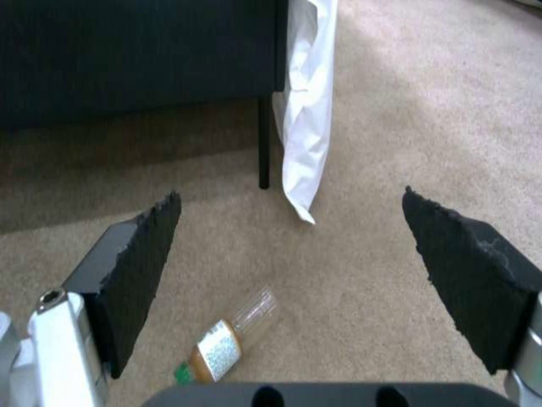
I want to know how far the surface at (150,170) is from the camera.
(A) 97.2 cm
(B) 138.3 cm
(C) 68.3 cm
(C)

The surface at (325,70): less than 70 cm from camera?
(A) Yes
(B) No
(A)

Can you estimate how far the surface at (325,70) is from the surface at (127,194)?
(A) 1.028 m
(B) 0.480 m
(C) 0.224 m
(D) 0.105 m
(B)

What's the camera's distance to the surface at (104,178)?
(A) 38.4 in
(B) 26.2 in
(B)

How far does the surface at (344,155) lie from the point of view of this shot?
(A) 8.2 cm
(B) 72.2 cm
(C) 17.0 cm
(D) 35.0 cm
(B)

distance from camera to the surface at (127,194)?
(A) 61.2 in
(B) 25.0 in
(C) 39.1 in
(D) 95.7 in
(B)

